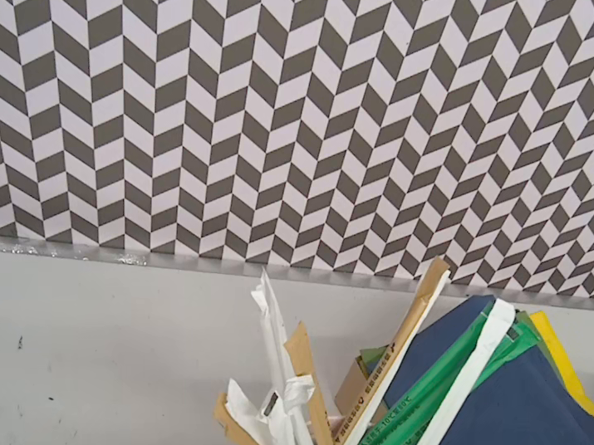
**Is the surface at 561,98 in front of the surface at 101,75, as seen from the camera? Return JSON.**
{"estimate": false}

**Is the surface at 184,10 less than 0.25 metres away from where the picture was taken? Return JSON.**
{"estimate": false}

**From the camera, how far is the surface at 339,30? In metres, please. Return JSON.**
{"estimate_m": 0.481}

**Does the surface at 89,328 lie beyond 0.7 metres of the camera? Return JSON.**
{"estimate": false}

**The surface at 203,101 is how far from the camera? In metres, please. Return JSON.**
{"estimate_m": 0.495}

**i need the depth for the surface at 97,160
In metres, please. Return JSON.**
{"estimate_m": 0.508}

**Now find how far the surface at 561,98 is from the surface at 184,10. In metres, please. Return JSON.**
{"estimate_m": 0.339}

